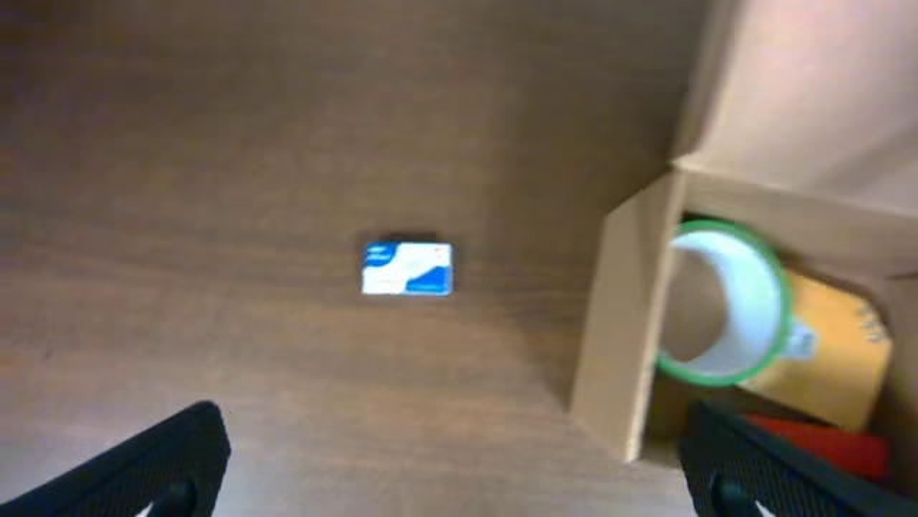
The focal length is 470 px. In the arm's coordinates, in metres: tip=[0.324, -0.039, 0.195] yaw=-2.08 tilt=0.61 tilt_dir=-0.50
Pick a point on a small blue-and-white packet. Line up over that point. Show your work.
Small blue-and-white packet: pixel (406, 269)
Going straight down, the gripper lands at: (461, 359)
Gap right in the image ≈ -0.035 m
Gap up in the image ≈ 0.056 m
Image right, in the arm's axes = (cos(yaw), sin(yaw)) = (cos(-2.08), sin(-2.08)) = (-0.487, -0.873)
Image up, in the arm's axes = (-sin(yaw), cos(yaw)) = (0.873, -0.487)
Move = gap right × image right + gap up × image up = -0.035 × (-0.487, -0.873) + 0.056 × (0.873, -0.487) = (0.066, 0.003) m
New position = tip + move = (0.324, -0.039) + (0.066, 0.003) = (0.390, -0.036) m
Length of the move = √(0.066² + 0.003²) = 0.066 m
Lined up already (within 0.02 m)? 0.066 ≥ 0.02, so no
